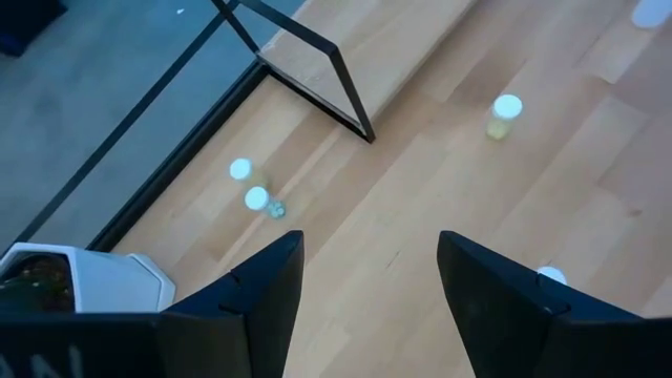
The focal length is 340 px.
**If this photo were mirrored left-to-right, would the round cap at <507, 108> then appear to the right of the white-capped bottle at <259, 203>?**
No

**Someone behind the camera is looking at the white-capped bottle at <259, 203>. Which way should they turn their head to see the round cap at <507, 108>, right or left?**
Right

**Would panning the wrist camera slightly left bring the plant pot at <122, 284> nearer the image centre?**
Yes

